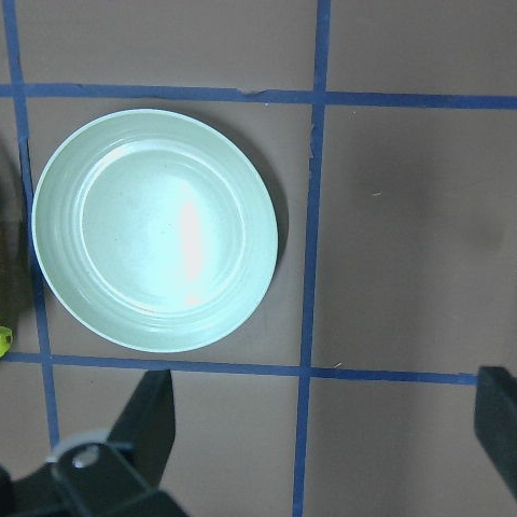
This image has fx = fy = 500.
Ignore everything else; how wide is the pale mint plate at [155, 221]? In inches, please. about 7.6 inches
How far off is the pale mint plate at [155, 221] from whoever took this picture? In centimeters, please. about 41.3 centimeters
